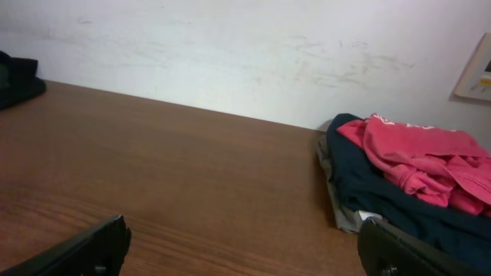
Along the gripper's pointing direction, the cloth at (456,231) lies ahead of the fingertips by 14 cm.
Seen from the wrist camera, the cloth at (456,231) is offset from the fingertips by 25 cm right.
